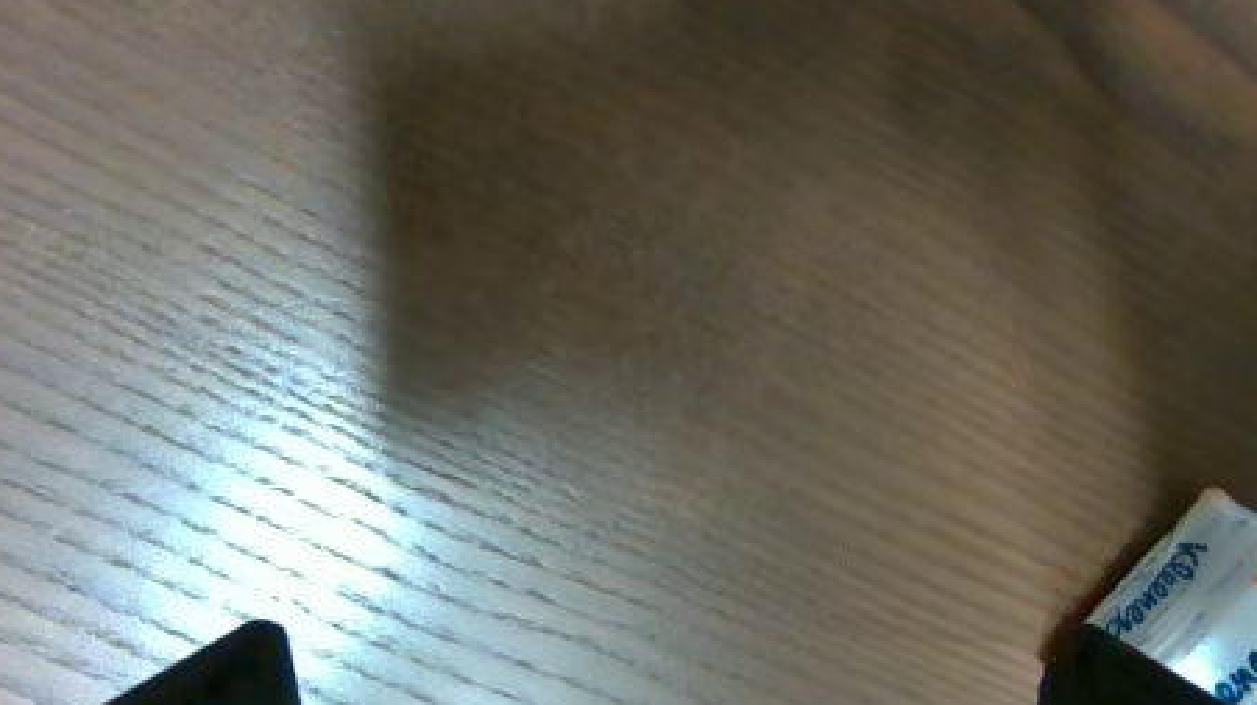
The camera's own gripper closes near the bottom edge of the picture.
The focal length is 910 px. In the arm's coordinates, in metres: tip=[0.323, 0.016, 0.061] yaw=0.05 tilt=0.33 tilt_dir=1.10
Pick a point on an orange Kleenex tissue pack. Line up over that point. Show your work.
Orange Kleenex tissue pack: pixel (1227, 606)
Going straight down, the gripper lands at: (588, 474)
Offset right in the picture ≈ 0.110 m
Offset up in the picture ≈ -0.020 m
Picture right, in the arm's axes = (cos(yaw), sin(yaw)) = (cos(0.05), sin(0.05)) = (0.999, 0.050)
Picture up, in the arm's axes = (-sin(yaw), cos(yaw)) = (-0.050, 0.999)
Move = offset right × picture right + offset up × picture up = 0.110 × (0.999, 0.050) + (-0.020) × (-0.050, 0.999) = (0.111, -0.014) m
New position = tip + move = (0.323, 0.016) + (0.111, -0.014) = (0.434, 0.002) m
Distance to move = √(0.111² + (-0.014)²) = 0.112 m
Lined up to begin with (within 0.02 m)? 0.112 ≥ 0.02, so no
